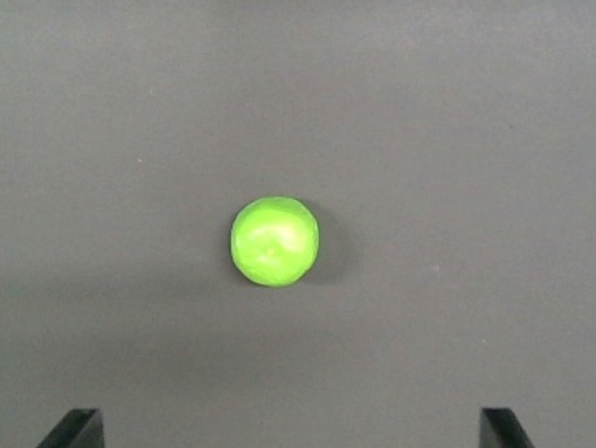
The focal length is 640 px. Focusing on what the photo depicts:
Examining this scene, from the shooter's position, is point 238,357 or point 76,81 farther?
point 238,357

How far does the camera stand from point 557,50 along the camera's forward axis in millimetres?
561

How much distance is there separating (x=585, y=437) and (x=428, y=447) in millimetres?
158

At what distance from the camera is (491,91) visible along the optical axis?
57.1cm

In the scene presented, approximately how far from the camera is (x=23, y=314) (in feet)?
2.085

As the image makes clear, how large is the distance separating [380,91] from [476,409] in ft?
1.072

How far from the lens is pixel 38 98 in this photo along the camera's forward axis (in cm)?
59.1

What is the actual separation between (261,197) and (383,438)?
0.896 ft

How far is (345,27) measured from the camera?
0.565m

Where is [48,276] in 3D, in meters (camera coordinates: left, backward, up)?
(0.240, -0.626, -0.051)

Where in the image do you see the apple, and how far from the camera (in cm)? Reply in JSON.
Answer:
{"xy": [276, 240], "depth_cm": 53.7}

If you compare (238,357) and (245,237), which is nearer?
(245,237)

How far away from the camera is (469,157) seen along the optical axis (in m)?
0.585

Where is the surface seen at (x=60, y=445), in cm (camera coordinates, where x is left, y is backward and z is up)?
(4.9, -13.4, -4.5)

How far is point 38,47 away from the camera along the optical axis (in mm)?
581

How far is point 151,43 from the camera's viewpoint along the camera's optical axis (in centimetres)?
57.6

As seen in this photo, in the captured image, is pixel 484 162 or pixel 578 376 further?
pixel 578 376

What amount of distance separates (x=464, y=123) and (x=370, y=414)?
0.300 meters
